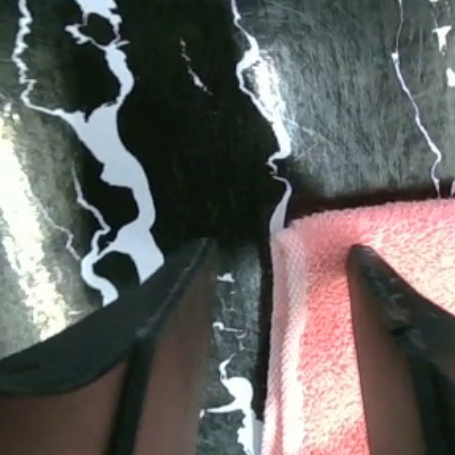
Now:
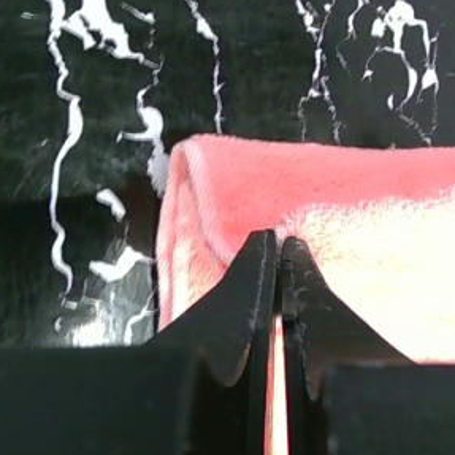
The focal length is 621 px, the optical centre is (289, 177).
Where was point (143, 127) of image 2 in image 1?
[229, 398]
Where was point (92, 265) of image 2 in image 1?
out of view
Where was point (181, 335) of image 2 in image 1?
on the gripper
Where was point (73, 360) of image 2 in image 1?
on the gripper
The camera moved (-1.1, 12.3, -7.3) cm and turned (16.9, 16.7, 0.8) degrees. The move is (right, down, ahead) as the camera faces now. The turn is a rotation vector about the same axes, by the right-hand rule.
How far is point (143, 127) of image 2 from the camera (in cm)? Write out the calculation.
In image 1: (229, 398)
Lens distortion: small
Without the rotation = (229, 398) rotated by (-16.9, -16.7, -0.8) degrees = (10, 672)
Disparity in y = 672 - 127 = 545 px
Pixels from centre = 672 - 177 = 495 px
Depth = (focal length × move down - pixels from centre × move ahead) / disparity = (621 × 12.3 - 495 × (-7.3)) / 545 = (7638.3 - (-3613.5)) / 545 = 11251.8 / 545 = 20.6 cm
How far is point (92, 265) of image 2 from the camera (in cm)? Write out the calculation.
In image 1: out of view, so can't triangulate
Estimated depth ≈ 19.8 cm
